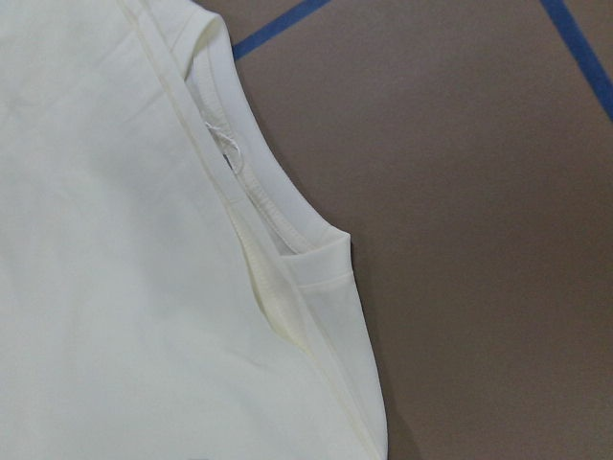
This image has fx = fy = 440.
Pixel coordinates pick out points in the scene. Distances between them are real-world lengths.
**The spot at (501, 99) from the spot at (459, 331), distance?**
13.6 centimetres

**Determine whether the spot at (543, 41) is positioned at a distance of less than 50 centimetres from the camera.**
yes

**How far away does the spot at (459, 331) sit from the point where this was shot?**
25.8 centimetres

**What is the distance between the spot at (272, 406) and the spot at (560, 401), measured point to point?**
16.8 centimetres

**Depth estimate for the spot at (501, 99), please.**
25.4 centimetres

